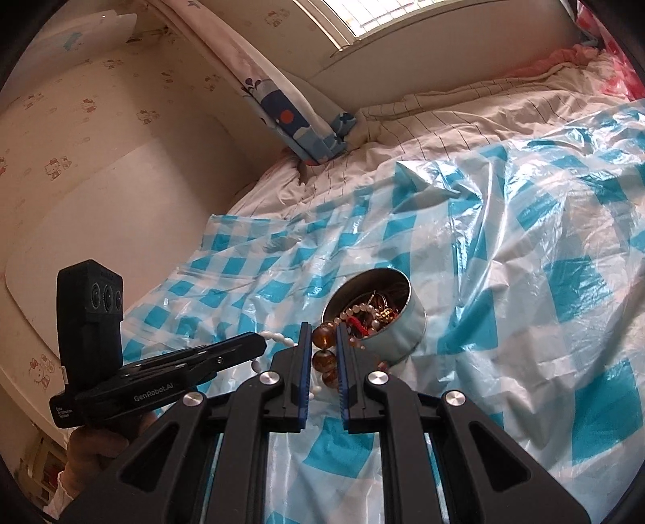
farther from camera: pixel [525, 303] than pixel [234, 125]?
no
What's the spatial distance between pixel [146, 247] and pixel [299, 274]? Round it. Spell it out.
seventy-one centimetres
Tell me the distance between pixel [422, 126] and pixel [525, 303]. Round it. Spell it out.
seventy-one centimetres
What is the direct line distance between pixel [234, 125] and pixel [483, 317]? Round it. Spell it out.
one hundred forty centimetres
Where along the depth axis is pixel [299, 274], counting from the camera? Round it. Spell it out.
forty-six centimetres
please estimate depth for pixel [146, 247]
Round it. Spell it out.
seventy-seven centimetres
depth from camera for pixel [422, 126]
Round it. Spell it out.
sixty-four centimetres
